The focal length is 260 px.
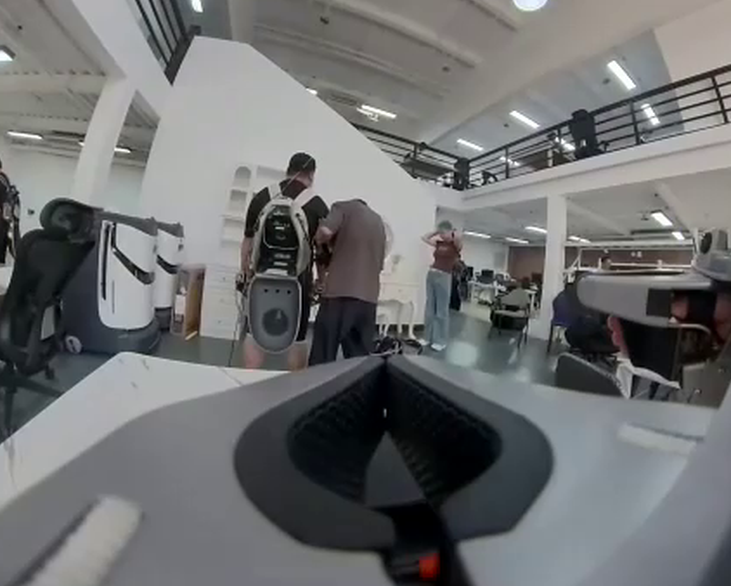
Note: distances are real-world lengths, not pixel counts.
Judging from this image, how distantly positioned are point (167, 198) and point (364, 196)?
246.3 centimetres

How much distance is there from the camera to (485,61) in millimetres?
4414

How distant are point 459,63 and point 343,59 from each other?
3.00 m

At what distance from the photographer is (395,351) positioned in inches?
111.71

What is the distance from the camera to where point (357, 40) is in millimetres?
4247

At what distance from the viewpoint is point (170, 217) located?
252.8 centimetres

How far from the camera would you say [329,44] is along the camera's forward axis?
436.2 cm

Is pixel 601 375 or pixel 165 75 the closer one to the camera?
pixel 601 375

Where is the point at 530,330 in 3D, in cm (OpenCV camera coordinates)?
(280.0, 74.8, 407.5)

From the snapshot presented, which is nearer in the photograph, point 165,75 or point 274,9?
point 165,75

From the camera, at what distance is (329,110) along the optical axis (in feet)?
9.85

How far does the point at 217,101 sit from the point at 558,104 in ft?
25.25

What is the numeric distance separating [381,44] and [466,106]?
2749mm

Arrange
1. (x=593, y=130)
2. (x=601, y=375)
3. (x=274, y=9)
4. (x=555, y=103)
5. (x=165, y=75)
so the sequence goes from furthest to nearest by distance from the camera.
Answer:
(x=555, y=103) > (x=274, y=9) > (x=593, y=130) > (x=165, y=75) > (x=601, y=375)

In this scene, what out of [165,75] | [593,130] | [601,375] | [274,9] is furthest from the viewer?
[274,9]

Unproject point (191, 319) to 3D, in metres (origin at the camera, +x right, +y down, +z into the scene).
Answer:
(-1.790, 0.341, 2.530)

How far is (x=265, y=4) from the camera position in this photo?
3204mm

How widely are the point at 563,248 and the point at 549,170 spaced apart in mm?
1390

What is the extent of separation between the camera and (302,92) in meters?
2.81

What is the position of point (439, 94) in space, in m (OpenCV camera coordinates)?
(2.066, -5.594, 5.863)

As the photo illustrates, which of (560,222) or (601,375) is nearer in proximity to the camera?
(601,375)

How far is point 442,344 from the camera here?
341.3cm

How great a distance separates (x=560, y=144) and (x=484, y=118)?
3.15 m
